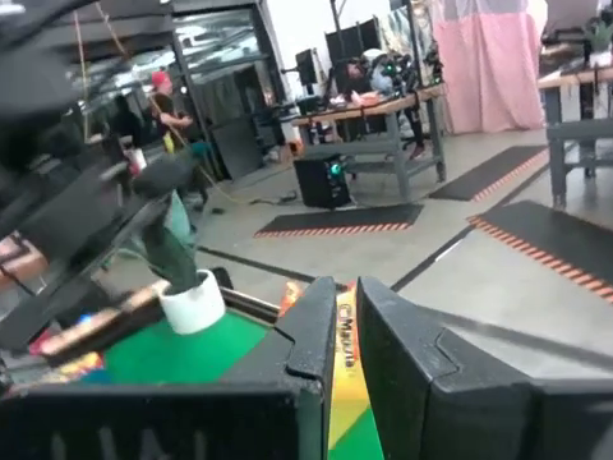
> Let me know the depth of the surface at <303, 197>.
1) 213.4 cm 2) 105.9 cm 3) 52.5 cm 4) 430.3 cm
4
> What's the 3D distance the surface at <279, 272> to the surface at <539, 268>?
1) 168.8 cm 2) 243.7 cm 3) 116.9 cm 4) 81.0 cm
1
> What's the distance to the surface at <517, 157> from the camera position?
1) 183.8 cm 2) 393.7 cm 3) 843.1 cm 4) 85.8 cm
2
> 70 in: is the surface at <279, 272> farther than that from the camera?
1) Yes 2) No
1
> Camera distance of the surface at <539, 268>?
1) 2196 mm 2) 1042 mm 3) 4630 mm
1
